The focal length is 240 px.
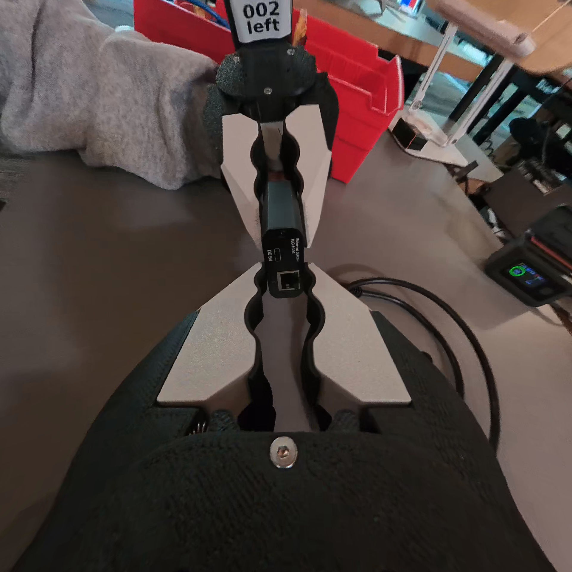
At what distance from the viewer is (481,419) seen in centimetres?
20.2

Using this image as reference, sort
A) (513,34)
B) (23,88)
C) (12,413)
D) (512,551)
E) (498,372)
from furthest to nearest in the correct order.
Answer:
(513,34) > (498,372) > (23,88) > (12,413) > (512,551)

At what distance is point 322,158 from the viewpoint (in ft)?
0.493

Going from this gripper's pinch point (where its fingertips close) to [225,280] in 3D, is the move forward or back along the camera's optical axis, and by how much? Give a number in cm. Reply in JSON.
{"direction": "forward", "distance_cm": 5.4}

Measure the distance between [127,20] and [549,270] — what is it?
92.2 cm

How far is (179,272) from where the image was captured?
0.200 m

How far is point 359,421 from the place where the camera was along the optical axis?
0.214 ft

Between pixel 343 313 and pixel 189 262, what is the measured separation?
158 mm

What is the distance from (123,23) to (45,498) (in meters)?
0.835

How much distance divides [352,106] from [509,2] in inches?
13.71

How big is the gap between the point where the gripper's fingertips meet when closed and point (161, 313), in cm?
10.2

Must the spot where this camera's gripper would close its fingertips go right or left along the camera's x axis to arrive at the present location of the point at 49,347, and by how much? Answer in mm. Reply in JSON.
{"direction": "left", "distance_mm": 147}

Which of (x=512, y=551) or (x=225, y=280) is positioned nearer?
(x=512, y=551)

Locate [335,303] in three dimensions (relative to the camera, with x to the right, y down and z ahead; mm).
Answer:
(20, 7, 99)

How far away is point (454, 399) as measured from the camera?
0.064m

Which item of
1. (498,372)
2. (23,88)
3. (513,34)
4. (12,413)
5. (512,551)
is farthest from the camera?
(513,34)

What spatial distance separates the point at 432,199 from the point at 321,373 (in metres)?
0.410

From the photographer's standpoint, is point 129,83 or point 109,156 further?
point 109,156

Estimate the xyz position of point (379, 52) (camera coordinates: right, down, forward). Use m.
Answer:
(0.197, -0.490, 0.504)

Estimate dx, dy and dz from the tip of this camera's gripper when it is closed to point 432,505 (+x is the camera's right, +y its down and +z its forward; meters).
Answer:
(0.027, 0.053, -0.110)

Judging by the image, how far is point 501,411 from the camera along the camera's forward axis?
0.691ft

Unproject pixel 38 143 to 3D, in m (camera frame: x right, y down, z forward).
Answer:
(-0.216, -0.125, 0.210)

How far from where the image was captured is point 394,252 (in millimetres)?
286

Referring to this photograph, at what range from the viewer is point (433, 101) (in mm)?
3086

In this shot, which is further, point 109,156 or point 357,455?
point 109,156

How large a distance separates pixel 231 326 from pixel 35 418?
138mm

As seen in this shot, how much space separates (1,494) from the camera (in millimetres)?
114
